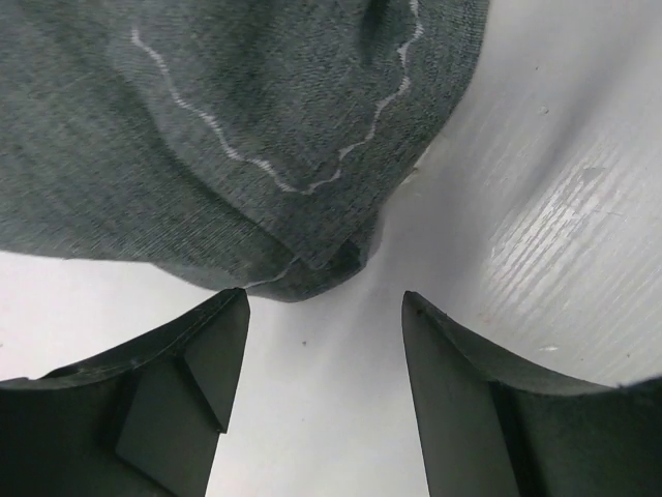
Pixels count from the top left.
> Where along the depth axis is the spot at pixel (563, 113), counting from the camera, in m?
0.13
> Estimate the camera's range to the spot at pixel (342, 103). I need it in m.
0.12
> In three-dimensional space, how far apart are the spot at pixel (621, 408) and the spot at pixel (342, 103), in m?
0.11
